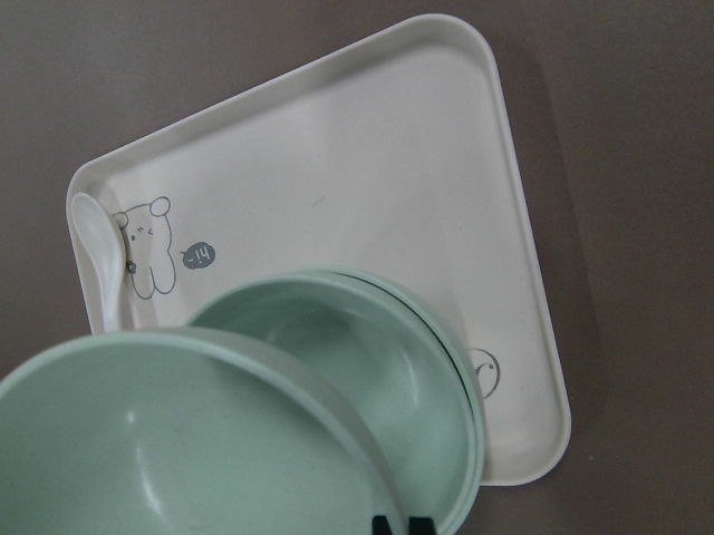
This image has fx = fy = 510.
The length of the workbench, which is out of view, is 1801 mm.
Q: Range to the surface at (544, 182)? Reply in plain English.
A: I'd say 22.8 cm.
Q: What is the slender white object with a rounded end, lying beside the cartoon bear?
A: A spoon
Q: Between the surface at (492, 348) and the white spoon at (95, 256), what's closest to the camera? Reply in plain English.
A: I'd say the surface at (492, 348).
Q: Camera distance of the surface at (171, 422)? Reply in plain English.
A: Close to 19.6 cm.
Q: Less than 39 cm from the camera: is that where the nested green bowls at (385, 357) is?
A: yes
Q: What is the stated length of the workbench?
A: 1801 mm
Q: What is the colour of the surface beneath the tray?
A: Dark greyish brown
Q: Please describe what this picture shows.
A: A pale tray with cartoon drawings lies on a dark brown surface, with a white spoon on it, stacked bowls partly over it, and another bowl held close to the camera.
